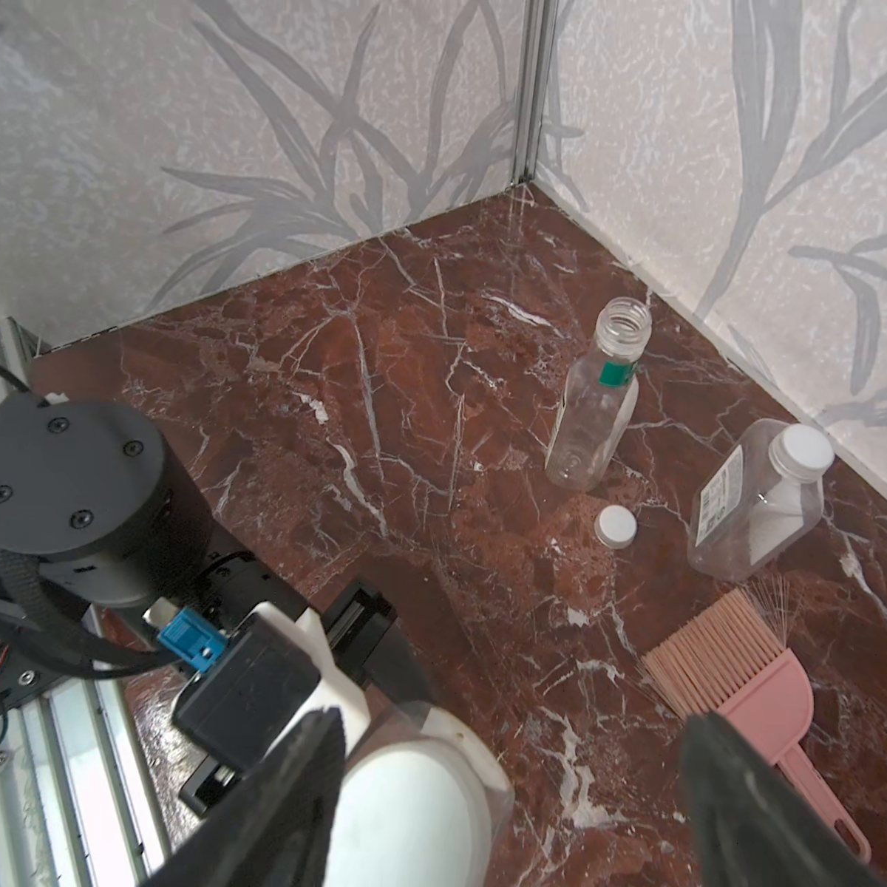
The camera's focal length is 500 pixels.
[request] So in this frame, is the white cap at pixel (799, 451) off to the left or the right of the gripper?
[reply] right
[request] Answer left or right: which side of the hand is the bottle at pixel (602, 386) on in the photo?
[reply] right
